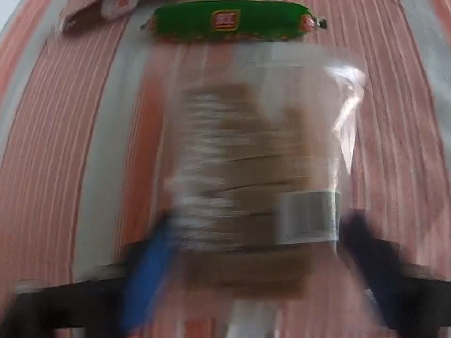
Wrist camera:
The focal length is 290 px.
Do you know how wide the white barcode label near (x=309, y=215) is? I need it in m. around 0.021m
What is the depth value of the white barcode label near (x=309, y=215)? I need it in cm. around 9.5cm
